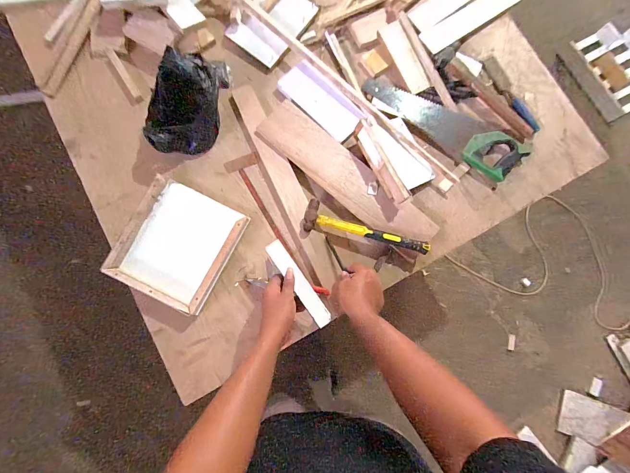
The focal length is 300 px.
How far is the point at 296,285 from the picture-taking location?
22.90 inches

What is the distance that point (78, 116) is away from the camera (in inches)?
26.76

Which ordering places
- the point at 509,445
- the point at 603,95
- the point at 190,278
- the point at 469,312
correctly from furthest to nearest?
the point at 603,95 → the point at 469,312 → the point at 190,278 → the point at 509,445

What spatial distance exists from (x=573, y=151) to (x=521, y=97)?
0.630 ft

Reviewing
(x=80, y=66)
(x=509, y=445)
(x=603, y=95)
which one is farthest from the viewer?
(x=603, y=95)

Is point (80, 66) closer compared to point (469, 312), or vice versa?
point (80, 66)

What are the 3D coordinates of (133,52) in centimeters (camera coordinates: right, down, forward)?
(-43.2, -43.7, 71.1)

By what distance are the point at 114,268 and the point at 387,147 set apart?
654 mm

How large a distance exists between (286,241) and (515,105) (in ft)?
2.192

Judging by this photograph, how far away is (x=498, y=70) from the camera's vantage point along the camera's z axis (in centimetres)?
79.5

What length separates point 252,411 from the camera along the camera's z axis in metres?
0.439

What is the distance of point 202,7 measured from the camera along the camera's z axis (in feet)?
2.506

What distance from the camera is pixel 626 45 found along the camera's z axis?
1.552 m

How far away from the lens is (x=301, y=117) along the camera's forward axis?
72.4 cm

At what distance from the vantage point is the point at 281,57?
736 millimetres

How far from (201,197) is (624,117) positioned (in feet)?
7.204

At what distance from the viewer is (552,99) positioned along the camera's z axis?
2.611ft

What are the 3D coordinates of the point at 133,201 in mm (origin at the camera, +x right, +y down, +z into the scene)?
(-394, -76, 648)

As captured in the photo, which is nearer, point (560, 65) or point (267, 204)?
point (267, 204)

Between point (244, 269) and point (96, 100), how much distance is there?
0.524 metres

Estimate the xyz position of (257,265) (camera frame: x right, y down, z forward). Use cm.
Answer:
(-12.8, 6.4, 67.0)

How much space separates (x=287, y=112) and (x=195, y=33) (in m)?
0.283

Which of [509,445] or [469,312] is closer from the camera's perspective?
[509,445]
